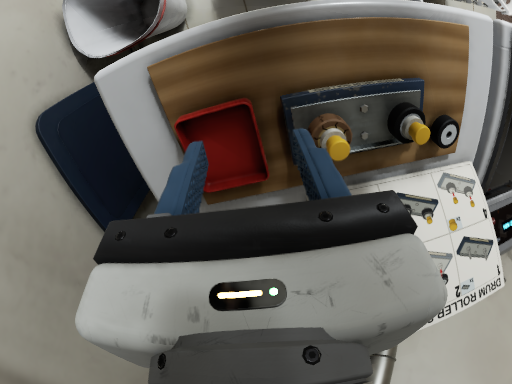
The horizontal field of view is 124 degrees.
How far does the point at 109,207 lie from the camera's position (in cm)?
66.6

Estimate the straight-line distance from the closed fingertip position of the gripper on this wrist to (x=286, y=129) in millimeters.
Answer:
196

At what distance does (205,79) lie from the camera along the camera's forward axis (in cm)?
28.8

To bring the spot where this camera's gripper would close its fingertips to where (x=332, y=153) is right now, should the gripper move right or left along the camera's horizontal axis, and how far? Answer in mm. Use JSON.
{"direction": "right", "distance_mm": 96}

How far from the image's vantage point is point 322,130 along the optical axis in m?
0.282

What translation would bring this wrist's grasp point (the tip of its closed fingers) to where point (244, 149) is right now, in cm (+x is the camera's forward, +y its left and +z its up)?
(19.4, 1.3, 3.3)

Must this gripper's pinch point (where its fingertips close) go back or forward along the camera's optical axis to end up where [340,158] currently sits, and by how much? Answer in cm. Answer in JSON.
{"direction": "forward", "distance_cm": 11.2}

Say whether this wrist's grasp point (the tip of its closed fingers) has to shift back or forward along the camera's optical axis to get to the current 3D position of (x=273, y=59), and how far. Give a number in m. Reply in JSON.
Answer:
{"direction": "forward", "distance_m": 0.114}

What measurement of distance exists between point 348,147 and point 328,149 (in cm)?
2.5

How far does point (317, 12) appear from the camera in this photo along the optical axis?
24.3cm

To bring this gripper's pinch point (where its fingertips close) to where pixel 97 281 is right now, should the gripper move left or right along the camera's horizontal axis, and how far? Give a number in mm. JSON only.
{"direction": "left", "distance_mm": 45}

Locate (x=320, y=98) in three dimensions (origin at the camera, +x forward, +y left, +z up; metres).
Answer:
(0.294, -0.087, 0.126)

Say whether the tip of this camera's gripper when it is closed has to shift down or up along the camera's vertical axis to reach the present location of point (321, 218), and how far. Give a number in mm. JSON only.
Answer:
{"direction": "down", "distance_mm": 39}

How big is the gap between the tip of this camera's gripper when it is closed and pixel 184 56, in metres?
0.200

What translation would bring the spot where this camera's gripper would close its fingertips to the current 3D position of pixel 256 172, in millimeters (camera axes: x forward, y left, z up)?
(220, -6, 0)

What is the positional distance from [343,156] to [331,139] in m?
0.025

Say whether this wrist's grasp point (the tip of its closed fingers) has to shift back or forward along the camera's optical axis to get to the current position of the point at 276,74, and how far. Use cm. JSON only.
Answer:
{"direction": "forward", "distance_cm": 12.7}

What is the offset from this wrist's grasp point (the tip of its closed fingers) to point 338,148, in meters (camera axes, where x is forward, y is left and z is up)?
(0.104, -0.102, 0.020)

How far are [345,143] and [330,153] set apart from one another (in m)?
0.022

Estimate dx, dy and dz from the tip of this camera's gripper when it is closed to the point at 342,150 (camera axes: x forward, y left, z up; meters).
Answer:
(0.105, -0.108, 0.018)
